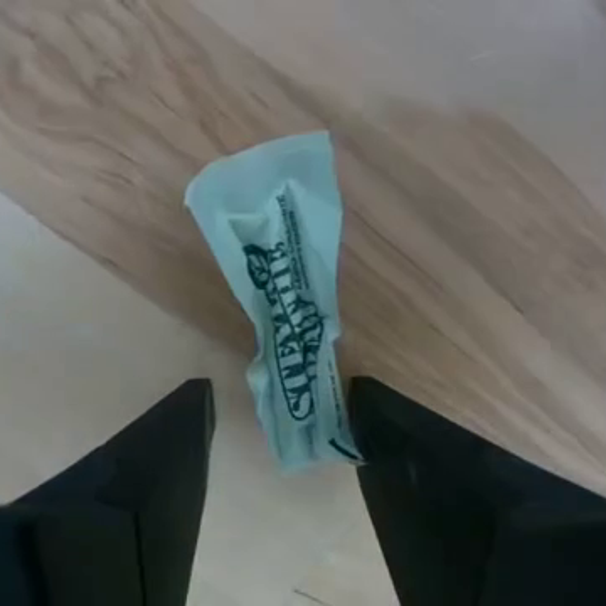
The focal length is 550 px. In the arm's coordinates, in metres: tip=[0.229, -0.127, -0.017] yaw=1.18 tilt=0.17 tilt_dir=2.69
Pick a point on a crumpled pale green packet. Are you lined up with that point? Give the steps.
Crumpled pale green packet: pixel (292, 295)
Going straight down, the gripper lands at: (281, 404)
Error right in the image ~ 0.000 m
Error up in the image ~ 0.023 m
Image right, in the arm's axes = (cos(yaw), sin(yaw)) = (cos(1.18), sin(1.18)) = (0.381, 0.925)
Image up, in the arm's axes = (-sin(yaw), cos(yaw)) = (-0.925, 0.381)
Move = error right * image right + error up * image up = 0.000 * (0.381, 0.925) + 0.023 * (-0.925, 0.381) = (-0.021, 0.009) m
Target = tip + move = (0.229, -0.127) + (-0.021, 0.009) = (0.208, -0.118) m
Distance to move = sqrt((-0.021)**2 + 0.009**2) = 0.023 m
Lined up (within 0.02 m)? 0.023 >= 0.02, so no
